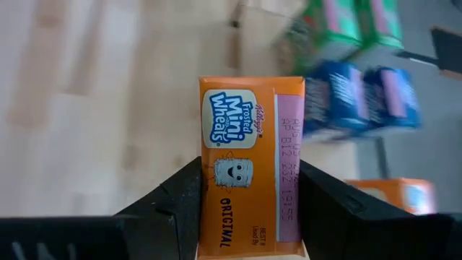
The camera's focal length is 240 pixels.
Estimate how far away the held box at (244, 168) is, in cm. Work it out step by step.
Real size ≈ 3.6 cm
Edge pixels: (202, 168), (298, 168)
Size in pixels = 298 - 202 = 96 px
Distance = focal length × real size / size in pixels = 240 × 3.6 / 96 = 9.0 cm
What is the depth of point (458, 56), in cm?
210.3
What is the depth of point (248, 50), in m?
0.360
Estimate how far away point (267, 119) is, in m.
0.087
